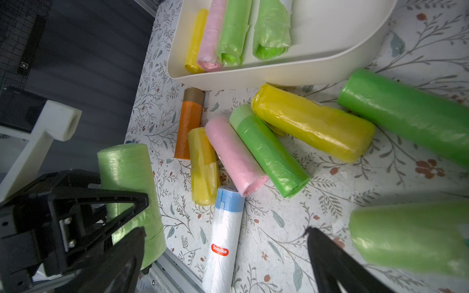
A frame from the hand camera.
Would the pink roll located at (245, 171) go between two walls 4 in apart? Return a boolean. True
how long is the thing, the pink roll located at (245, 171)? 5 in.
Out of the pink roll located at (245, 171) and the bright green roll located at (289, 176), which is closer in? The bright green roll.
